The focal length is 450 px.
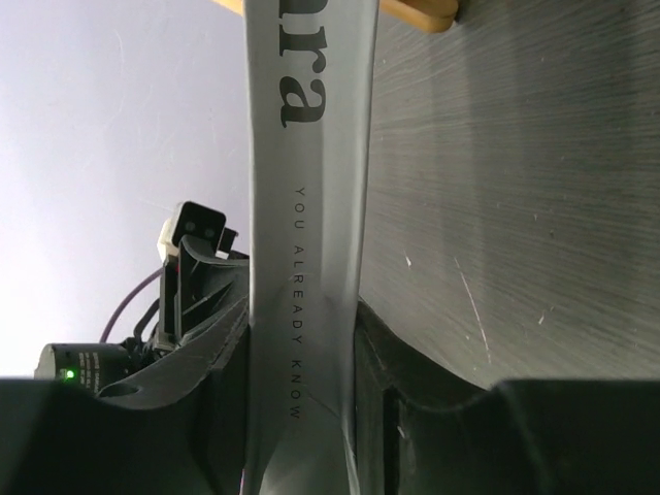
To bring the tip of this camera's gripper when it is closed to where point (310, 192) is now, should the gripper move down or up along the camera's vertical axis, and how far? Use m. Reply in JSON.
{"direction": "up", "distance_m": 0.033}

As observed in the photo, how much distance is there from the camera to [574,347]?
0.740 feet

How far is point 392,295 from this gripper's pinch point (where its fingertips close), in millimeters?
361

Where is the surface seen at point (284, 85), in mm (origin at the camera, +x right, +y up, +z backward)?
(-10, 37, -101)

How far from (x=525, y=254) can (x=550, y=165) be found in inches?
2.10

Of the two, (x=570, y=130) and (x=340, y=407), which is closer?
(x=340, y=407)

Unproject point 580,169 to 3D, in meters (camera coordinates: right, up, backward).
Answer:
(0.113, 0.035, -0.206)

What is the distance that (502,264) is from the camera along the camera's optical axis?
0.277 metres

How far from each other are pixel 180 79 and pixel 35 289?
0.433 meters

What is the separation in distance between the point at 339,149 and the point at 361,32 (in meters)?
0.026

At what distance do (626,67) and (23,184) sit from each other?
0.805m

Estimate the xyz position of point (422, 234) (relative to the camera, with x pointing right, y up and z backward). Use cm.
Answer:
(8.0, 1.1, -39.2)

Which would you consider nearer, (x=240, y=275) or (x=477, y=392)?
(x=477, y=392)

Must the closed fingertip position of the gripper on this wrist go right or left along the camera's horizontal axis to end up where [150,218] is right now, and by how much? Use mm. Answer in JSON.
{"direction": "left", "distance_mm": 302}

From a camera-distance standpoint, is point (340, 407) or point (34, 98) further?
point (34, 98)

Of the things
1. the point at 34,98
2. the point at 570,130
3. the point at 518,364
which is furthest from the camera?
the point at 34,98

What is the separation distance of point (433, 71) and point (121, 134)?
577 millimetres

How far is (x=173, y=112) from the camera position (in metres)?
0.733

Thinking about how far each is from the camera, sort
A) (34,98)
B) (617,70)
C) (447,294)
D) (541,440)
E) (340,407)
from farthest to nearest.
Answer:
(34,98), (447,294), (617,70), (340,407), (541,440)

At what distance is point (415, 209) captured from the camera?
1.316 feet

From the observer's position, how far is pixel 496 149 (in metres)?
0.266

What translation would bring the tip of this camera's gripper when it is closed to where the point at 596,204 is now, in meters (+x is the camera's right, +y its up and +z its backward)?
(0.126, 0.039, -0.051)

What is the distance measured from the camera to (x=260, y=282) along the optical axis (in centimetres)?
10.8

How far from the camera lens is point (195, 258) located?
1.045 ft

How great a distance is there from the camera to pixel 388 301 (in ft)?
1.707

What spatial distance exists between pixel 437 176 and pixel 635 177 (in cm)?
17.3

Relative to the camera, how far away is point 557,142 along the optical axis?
0.217m
